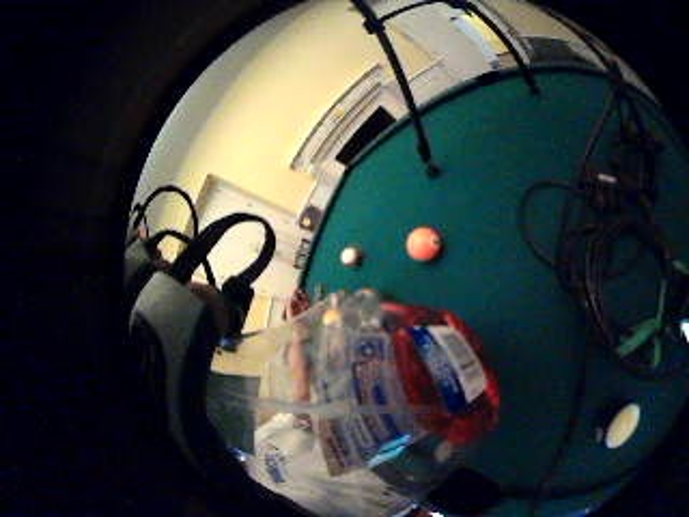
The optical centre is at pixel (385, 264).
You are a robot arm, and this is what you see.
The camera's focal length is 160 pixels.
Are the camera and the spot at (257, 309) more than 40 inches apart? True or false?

True.

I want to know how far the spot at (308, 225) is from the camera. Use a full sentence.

From the lens, the spot at (308, 225) is about 95.4 inches away.

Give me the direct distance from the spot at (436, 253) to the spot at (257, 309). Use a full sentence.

The direct distance between the spot at (436, 253) and the spot at (257, 309) works out to 114.8 inches.

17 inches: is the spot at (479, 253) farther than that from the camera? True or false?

False.

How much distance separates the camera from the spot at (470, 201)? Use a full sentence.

In this image, the depth of the spot at (470, 201) is roughly 10.6 inches.

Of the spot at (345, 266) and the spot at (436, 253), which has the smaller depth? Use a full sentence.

Comparing the spot at (345, 266) and the spot at (436, 253), the smaller distance from the camera belongs to the spot at (436, 253).

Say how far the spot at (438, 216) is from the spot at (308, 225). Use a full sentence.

The spot at (308, 225) lies at a distance from the spot at (438, 216) of about 100.4 inches.

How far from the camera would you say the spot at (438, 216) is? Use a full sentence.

The spot at (438, 216) lies at roughly 12.5 inches from the camera.

